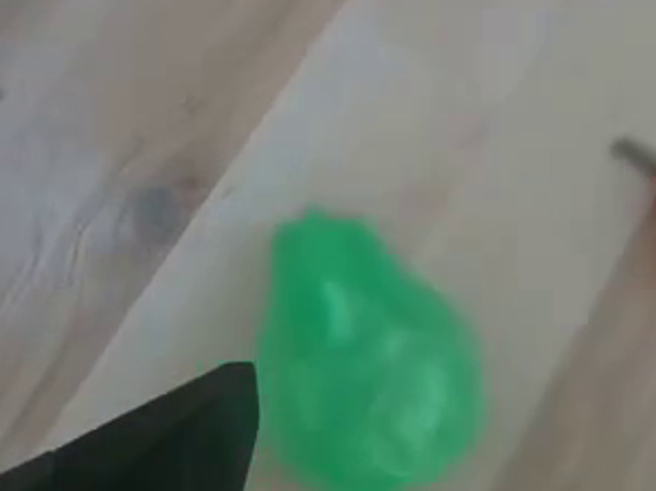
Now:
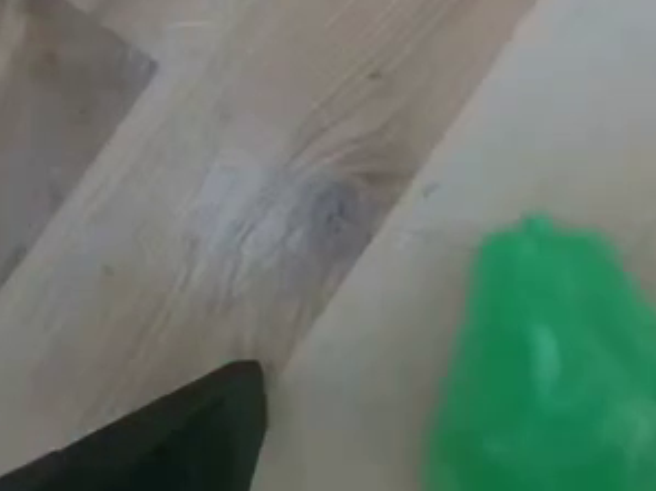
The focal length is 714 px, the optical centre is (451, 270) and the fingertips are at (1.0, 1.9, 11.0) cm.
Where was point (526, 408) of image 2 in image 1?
[322, 341]
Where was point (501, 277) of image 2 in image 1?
[292, 251]
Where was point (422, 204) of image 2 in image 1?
[224, 202]
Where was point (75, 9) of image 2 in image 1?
out of view
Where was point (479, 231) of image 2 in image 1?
[269, 221]
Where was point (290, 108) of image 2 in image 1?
[118, 128]
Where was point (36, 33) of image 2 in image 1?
out of view
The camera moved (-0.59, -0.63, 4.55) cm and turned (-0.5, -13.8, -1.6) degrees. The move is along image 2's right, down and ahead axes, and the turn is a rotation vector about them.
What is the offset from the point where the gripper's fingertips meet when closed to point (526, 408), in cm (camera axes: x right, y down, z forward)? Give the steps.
In image 1: (322, 341)
Lens distortion: small
With the camera's turn undone = (322, 341) rotated by (0.5, 13.8, 1.6) degrees = (494, 333)
Parallax in y = 333 − 408 = -75 px
Pixels from centre = 333 − 270 = 63 px
Depth = (focal length × move down − pixels from centre × move ahead) / parallax = (714 × (-0.63) − 63 × 4.55) / (-75) = (-449.82 − 286.65) / (-75) = -736.47 / (-75) = 9.8 cm
Right of the camera = (x − centre x) × depth / focal length = (526 − 451) × 9.8 / 714 = 1.0 cm
Down from the camera = (y − centre y) × depth / focal length = (408 − 270) × 9.8 / 714 = 1.9 cm
From the fingertips = (right, down, depth) − fingertips = (1.0, 1.9, 9.8) − (1.0, 1.9, 11.0) = (0.0, 0.0, -1.2) cm
Between the fingers? yes
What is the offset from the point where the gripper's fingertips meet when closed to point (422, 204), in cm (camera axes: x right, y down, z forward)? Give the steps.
In image 1: (224, 202)
Lens distortion: small, but the point shifts too little to triangulate reliably
Estimated depth ≈ 11.2 cm
Right of the camera = (x − centre x) × depth / focal length = (422 − 451) × 11.2 / 714 = -0.5 cm
Down from the camera = (y − centre y) × depth / focal length = (204 − 270) × 11.2 / 714 = -1.0 cm
From the fingertips = (right, down, depth) − fingertips = (-0.5, -1.0, 11.2) − (1.0, 1.9, 11.0) = (-1.5, -2.9, 0.2) cm
Between the fingers? no
